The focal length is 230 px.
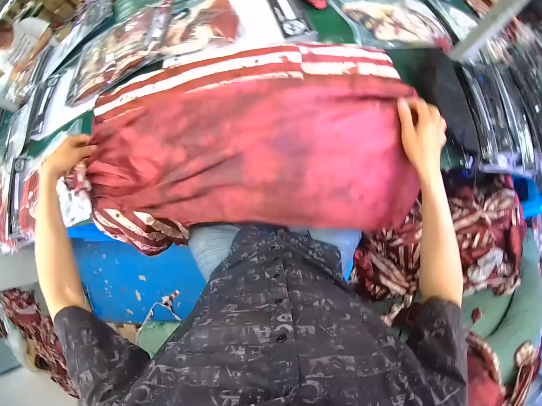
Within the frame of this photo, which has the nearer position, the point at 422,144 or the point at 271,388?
the point at 271,388

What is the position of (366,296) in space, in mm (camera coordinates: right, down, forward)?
(566, 545, 1147)

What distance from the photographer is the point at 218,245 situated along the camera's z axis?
0.578 metres

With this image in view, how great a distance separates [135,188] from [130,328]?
3.931 ft

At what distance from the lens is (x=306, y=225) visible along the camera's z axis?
1.309 feet

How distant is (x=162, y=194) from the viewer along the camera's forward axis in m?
0.347

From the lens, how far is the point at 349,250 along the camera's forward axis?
1.849ft

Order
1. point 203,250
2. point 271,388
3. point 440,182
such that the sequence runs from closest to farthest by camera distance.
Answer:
point 271,388
point 440,182
point 203,250

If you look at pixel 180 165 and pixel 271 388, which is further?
pixel 180 165

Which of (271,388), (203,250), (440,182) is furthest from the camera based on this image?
(203,250)

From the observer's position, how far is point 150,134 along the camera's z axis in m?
0.344

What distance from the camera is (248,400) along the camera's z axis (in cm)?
13.7

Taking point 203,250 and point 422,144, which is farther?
point 203,250

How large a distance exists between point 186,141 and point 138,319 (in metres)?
1.437

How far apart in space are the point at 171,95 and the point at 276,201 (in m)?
0.293

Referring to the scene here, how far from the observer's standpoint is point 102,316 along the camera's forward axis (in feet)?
3.948

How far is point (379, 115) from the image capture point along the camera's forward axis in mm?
329

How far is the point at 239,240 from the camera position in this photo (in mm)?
573

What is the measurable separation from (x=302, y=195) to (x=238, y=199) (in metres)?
0.105

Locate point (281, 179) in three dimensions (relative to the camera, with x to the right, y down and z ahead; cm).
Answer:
(1.7, -3.6, 34.2)

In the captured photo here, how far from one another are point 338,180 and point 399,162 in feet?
0.423

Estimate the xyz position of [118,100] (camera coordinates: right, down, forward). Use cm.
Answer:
(-37.6, -25.8, 41.9)

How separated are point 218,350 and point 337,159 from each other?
1.033 ft
